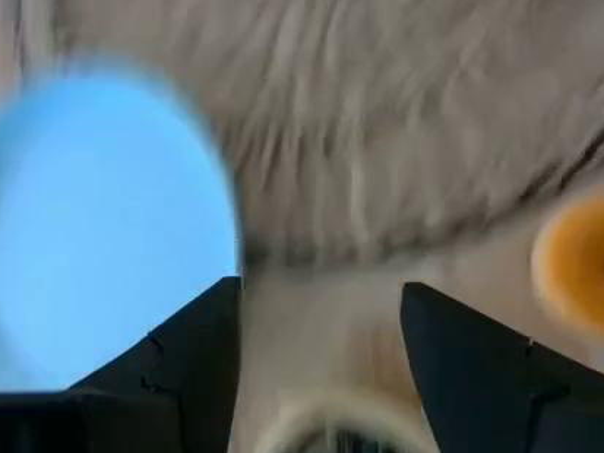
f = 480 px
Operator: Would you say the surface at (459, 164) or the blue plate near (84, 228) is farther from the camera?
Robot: blue plate near (84, 228)
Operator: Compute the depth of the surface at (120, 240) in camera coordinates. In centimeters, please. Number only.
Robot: 22.9
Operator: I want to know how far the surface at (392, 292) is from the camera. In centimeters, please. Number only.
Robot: 18.9
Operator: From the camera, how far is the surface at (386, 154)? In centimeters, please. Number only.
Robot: 19.7
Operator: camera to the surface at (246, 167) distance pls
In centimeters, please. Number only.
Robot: 21.5
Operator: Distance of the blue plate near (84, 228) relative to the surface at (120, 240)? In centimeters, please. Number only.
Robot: 2.4
